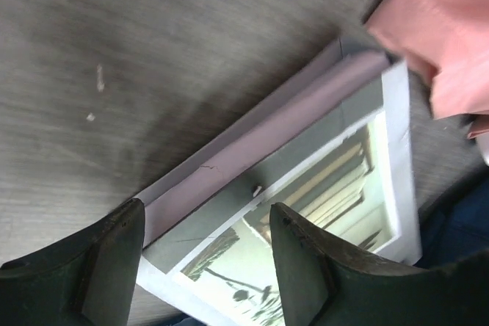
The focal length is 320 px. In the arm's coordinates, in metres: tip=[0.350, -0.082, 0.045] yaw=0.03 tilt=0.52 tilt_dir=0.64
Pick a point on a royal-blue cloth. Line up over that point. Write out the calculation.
Royal-blue cloth: at (473, 224)
Spot straight below the gripper: (206, 205)
Error right in the picture ~ 0.278 m
Error up in the picture ~ -0.115 m
Picture right, in the arm's axes = (cos(yaw), sin(yaw)) = (cos(0.03), sin(0.03)) = (1.000, 0.030)
Picture up, in the arm's axes = (-sin(yaw), cos(yaw)) = (-0.030, 1.000)
Move = error right * picture right + error up * picture up = 0.278 * (1.000, 0.030) + (-0.115) * (-0.030, 1.000) = (0.281, -0.107) m
New position = tip + move = (0.350, -0.082) + (0.281, -0.107) = (0.631, -0.189) m
Distance to move = sqrt(0.281**2 + (-0.107)**2) = 0.301 m
Already lined up (within 0.02 m)? 0.301 >= 0.02, so no
